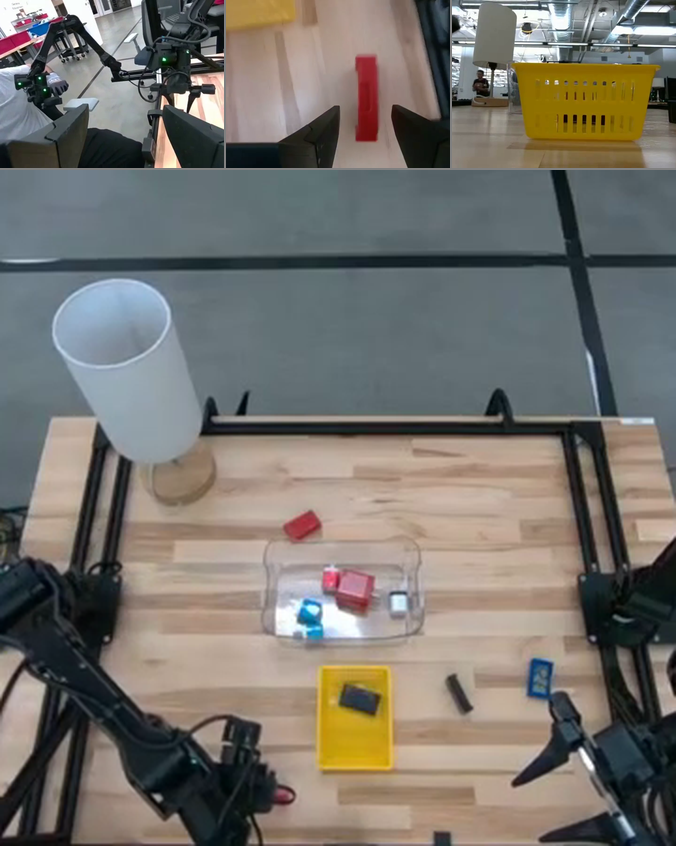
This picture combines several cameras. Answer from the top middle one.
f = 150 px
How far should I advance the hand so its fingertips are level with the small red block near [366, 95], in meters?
0.008 meters
